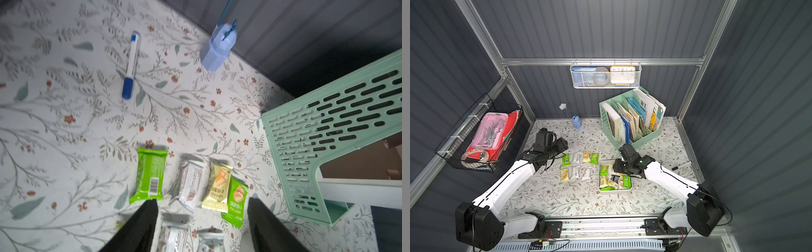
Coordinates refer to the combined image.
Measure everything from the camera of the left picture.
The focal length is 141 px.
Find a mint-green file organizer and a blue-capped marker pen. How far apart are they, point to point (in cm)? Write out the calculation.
Mint-green file organizer: at (325, 135), depth ~ 27.9 cm
Blue-capped marker pen: at (131, 65), depth ~ 27.8 cm
Difference in the image plane ~ 40.6 cm
Depth difference = 27.9 - 27.8 = 0.1 cm
Straight-line distance = sqrt(difference in the image plane**2 + depth difference**2) = sqrt(40.6**2 + 0.1**2) = 40.6 cm
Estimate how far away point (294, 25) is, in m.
0.361
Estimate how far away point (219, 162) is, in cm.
31.8
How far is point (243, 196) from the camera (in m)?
0.307
